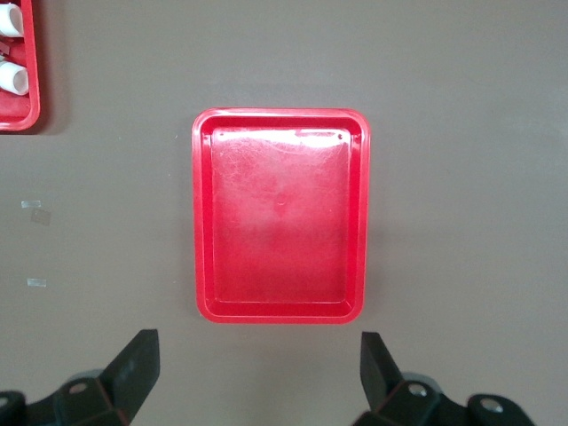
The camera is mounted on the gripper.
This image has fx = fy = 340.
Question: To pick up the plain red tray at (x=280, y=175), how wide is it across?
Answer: 26.2 cm

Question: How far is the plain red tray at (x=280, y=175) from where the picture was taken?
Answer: 54.3 cm

